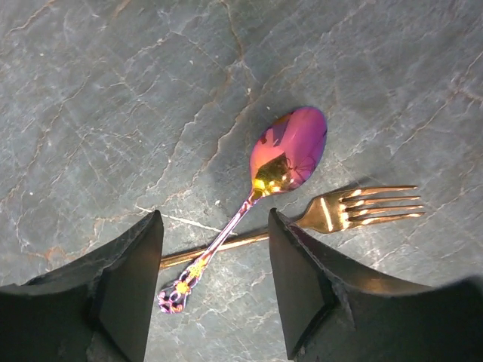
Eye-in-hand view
The left/right gap between the gripper fingers and the fork @ 336,213 measures 71 mm to the right.
The side-to-side move that centers the gripper on the spoon @ 290,145 is 40 mm to the right.
